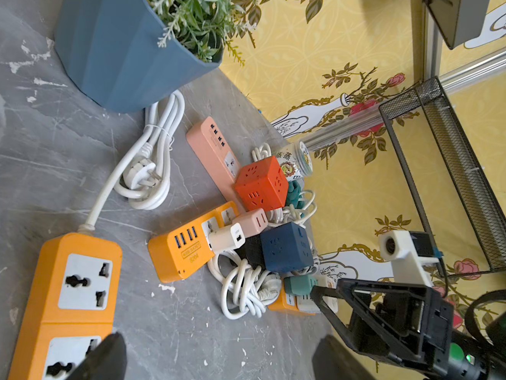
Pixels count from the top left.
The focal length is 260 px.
<question>Which side of the fingers is the teal plug near (297, 284) on, and how far over?</question>
<answer>5.5 inches right</answer>
<question>What forward advance puts the fingertips level with the teal plug near (297, 284)?</question>
<answer>Approximately 10.7 inches</answer>
